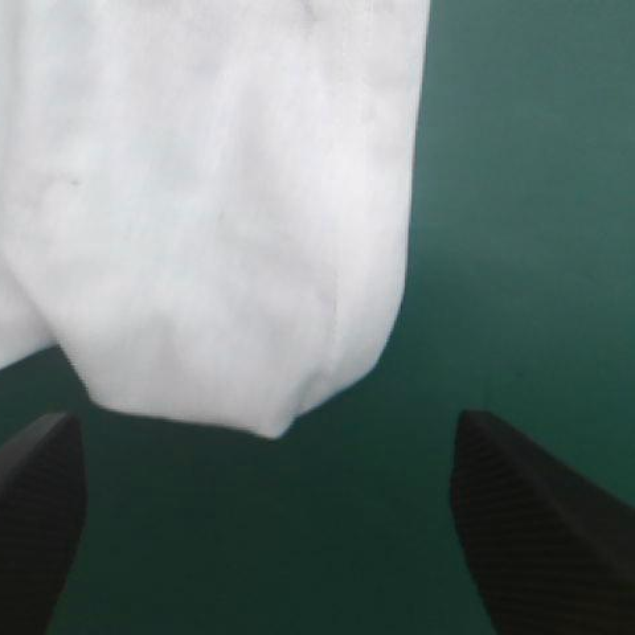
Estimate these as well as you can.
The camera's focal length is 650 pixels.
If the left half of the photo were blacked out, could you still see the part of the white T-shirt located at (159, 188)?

no

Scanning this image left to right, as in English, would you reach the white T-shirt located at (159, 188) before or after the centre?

before

